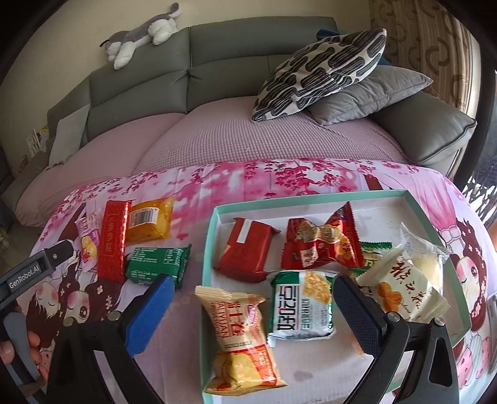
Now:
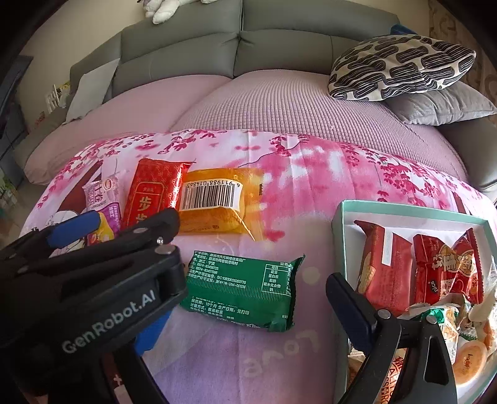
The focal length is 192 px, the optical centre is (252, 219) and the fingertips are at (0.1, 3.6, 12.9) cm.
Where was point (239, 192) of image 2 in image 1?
[157, 213]
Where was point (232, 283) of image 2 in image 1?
[150, 260]
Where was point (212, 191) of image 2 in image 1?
[142, 215]
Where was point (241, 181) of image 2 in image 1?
[159, 206]
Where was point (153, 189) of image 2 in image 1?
[115, 218]
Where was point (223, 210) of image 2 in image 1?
[147, 224]
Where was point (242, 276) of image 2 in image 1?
[155, 257]
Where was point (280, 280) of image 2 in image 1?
[173, 257]
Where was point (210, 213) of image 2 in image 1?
[142, 227]
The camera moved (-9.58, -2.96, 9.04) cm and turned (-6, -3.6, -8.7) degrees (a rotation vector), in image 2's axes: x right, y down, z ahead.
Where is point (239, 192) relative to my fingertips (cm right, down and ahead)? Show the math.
Same point in image 1: (157, 213)
Lens distortion: too large to triangulate
Depth by eye ≈ 14.2 cm
Right of the camera = (x - centre x) * depth / focal length = (239 - 252) * 14.2 / 192 = -1.0 cm
Down from the camera = (y - centre y) * depth / focal length = (192 - 219) * 14.2 / 192 = -2.0 cm
From the fingertips = (right, down, depth) - fingertips = (-1.0, -2.0, 14.2) - (0.1, 3.6, 12.9) = (-1.1, -5.6, 1.3) cm
If I closed now, would that point be between the fingertips? no
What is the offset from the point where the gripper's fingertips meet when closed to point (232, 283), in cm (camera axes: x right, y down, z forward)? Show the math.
Same point in image 1: (150, 260)
Lens distortion: too large to triangulate
Depth by eye ≈ 11.2 cm
Right of the camera ≈ -1.2 cm
Down from the camera ≈ 3.9 cm
From the fingertips = (right, down, depth) - fingertips = (-1.2, 3.9, 11.2) - (0.1, 3.6, 12.9) = (-1.3, 0.3, -1.7) cm
If I closed now, would that point be between the fingertips? yes
